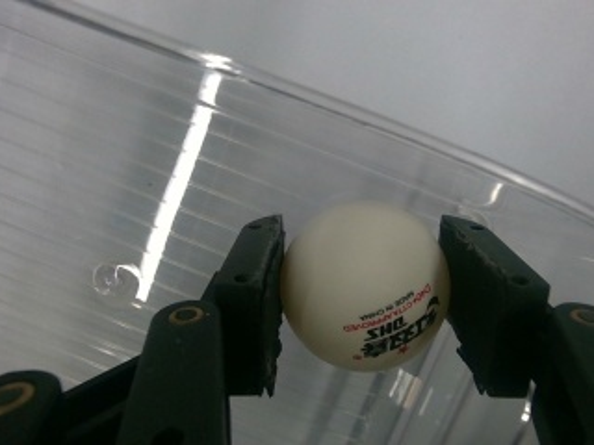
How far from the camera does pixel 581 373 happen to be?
52 mm

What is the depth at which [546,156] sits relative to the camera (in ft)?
0.473

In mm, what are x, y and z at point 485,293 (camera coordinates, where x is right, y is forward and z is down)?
(35, 72, 13)

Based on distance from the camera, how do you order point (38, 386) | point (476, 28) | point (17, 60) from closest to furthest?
point (38, 386) < point (476, 28) < point (17, 60)

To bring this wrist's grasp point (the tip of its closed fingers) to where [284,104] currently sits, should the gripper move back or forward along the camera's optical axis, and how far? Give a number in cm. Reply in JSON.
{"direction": "forward", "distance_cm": 4.1}

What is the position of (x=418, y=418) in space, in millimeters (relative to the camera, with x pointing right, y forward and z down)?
(51, 165, 82)

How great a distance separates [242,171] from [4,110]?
97 millimetres

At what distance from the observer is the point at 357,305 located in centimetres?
7.1

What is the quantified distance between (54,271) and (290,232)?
100mm

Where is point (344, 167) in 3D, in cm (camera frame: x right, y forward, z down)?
(1.8, 15.3, -2.1)

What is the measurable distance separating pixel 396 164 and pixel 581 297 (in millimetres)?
91

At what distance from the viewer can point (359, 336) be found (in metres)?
0.072

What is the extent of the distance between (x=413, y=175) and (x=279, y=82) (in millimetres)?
62

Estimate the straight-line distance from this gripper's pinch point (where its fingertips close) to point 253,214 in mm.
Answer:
59

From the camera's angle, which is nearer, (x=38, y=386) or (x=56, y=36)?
(x=38, y=386)

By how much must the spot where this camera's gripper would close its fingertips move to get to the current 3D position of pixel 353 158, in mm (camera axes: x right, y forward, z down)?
(4, 40, -32)

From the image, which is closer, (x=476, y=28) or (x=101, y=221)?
(x=476, y=28)

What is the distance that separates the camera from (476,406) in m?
0.161

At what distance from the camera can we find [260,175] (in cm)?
15.7

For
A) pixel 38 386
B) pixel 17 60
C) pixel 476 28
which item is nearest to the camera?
pixel 38 386

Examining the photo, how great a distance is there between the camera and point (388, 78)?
147 millimetres

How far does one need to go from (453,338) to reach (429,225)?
0.155ft

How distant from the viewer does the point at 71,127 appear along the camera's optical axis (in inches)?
6.43

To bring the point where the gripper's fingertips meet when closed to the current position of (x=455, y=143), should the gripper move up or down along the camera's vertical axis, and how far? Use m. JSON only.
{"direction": "up", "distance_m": 0.037}

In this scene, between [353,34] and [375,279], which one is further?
[353,34]

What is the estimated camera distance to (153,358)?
59mm

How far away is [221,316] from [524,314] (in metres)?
0.052
